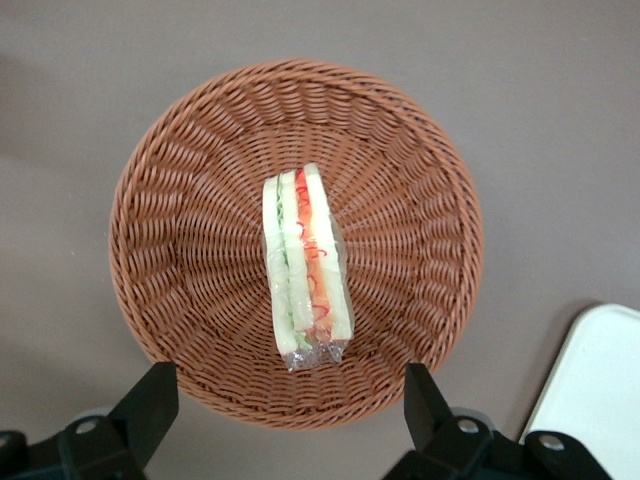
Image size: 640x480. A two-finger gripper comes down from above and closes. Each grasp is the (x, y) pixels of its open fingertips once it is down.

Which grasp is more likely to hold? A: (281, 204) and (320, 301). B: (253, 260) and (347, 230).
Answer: B

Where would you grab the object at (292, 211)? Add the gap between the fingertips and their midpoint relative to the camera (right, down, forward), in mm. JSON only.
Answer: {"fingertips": [[252, 272], [350, 234]], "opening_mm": 74, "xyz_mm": [-15, 6, 274]}

